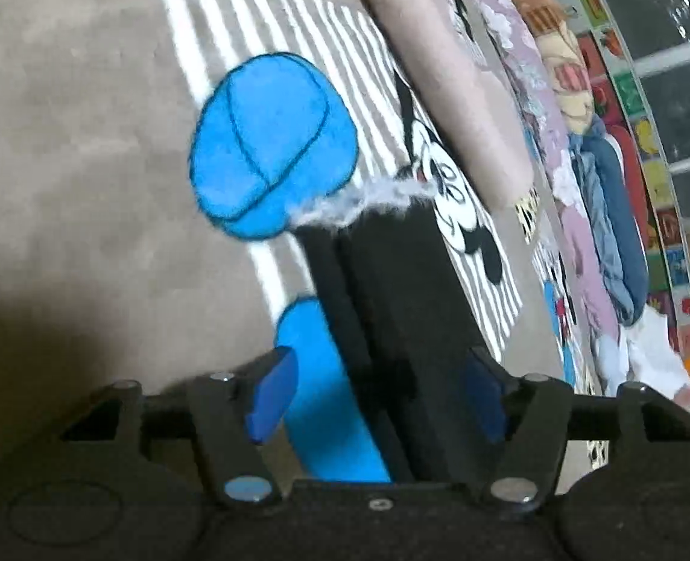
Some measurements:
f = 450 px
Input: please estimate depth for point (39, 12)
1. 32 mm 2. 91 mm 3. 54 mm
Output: 2. 91 mm
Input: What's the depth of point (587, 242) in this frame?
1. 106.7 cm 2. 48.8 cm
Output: 1. 106.7 cm
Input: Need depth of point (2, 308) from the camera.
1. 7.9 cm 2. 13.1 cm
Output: 1. 7.9 cm
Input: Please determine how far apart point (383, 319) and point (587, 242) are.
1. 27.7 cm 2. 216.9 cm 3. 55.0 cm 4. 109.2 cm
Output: 4. 109.2 cm
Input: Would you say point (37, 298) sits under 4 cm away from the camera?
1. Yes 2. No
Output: 2. No
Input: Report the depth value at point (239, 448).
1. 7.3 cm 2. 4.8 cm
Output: 1. 7.3 cm
